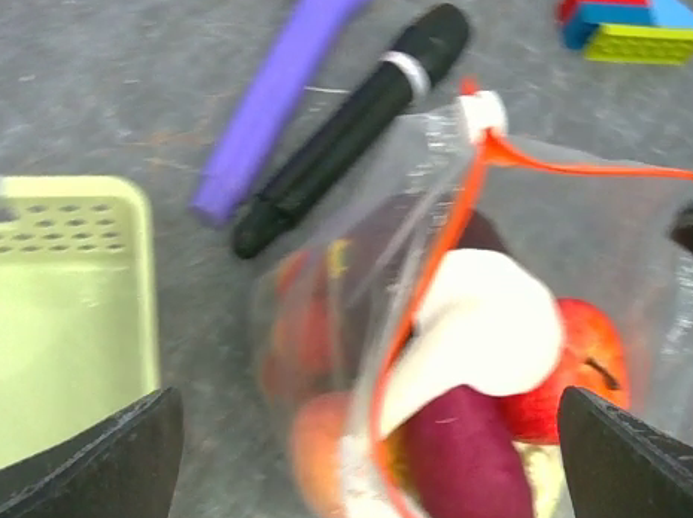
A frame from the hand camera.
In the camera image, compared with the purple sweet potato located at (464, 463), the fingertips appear higher.
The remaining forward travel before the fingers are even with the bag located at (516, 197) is 0.287 m.
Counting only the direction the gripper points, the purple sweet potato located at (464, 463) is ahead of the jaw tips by 0.035 m.
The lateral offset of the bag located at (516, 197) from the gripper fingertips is 0.103 m right.
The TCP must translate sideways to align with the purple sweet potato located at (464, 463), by 0.034 m right.
